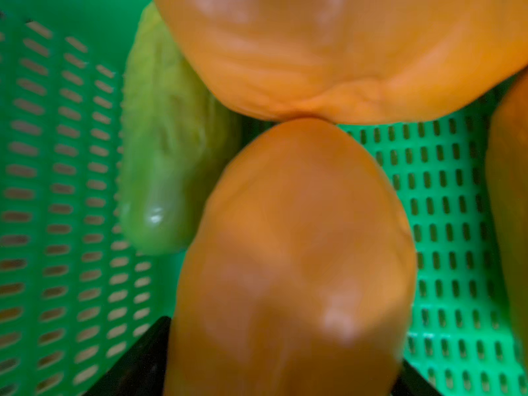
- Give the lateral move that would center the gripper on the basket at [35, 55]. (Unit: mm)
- left by 99 mm
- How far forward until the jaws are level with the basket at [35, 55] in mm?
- 54 mm
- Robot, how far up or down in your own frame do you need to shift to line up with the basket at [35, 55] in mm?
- up by 97 mm
